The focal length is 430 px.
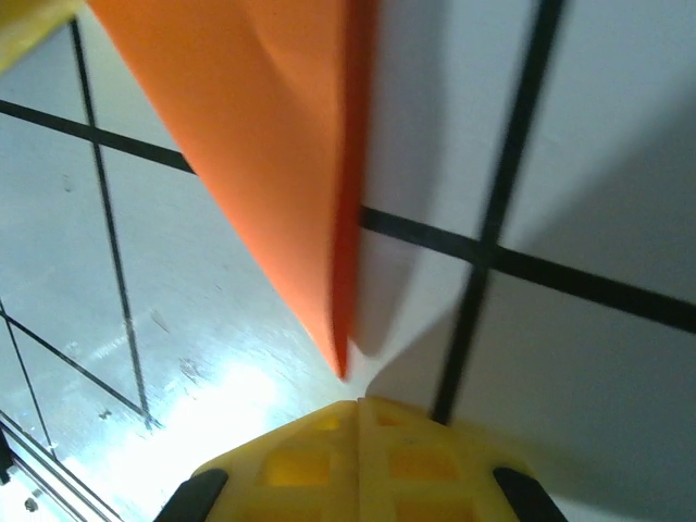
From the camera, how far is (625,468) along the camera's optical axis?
0.220 feet

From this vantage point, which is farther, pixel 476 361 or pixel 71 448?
pixel 71 448

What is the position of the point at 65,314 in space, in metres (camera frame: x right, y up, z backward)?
(-0.106, -0.018, -0.160)

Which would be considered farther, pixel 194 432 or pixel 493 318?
pixel 194 432

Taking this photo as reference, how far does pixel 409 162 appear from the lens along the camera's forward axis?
0.219ft

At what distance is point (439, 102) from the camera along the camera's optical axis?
6.1cm

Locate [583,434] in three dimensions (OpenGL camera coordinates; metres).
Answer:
(0.038, -0.027, -0.069)

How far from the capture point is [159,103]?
3.42 inches

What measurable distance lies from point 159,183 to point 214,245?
20 millimetres

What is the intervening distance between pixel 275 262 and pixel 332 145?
1.12 inches

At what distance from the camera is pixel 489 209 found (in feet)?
0.207

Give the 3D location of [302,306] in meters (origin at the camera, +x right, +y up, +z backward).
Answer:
(-0.009, -0.008, -0.088)

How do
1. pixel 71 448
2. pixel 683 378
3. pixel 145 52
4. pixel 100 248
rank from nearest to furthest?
pixel 683 378
pixel 145 52
pixel 100 248
pixel 71 448

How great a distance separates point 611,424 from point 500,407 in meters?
0.017

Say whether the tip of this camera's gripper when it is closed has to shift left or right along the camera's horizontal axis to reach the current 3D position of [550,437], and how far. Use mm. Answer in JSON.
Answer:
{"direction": "right", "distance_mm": 32}

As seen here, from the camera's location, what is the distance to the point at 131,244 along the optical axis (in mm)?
118

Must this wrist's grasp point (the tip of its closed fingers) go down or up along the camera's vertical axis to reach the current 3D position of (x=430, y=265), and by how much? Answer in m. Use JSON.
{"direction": "up", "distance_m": 0.034}

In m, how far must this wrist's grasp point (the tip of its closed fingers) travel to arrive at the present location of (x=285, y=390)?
0.022

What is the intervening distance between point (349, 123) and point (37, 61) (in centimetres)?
9.4

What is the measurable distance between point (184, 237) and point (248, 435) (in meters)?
0.060

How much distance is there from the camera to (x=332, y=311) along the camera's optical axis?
84mm

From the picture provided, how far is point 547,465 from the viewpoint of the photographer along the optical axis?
0.244 ft

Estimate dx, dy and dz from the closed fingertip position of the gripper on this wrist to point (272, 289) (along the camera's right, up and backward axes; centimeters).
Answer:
(-1.9, 2.9, -0.2)

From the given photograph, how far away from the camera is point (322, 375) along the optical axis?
0.316 feet

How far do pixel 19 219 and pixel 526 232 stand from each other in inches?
6.60

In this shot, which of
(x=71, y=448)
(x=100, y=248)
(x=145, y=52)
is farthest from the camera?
(x=71, y=448)
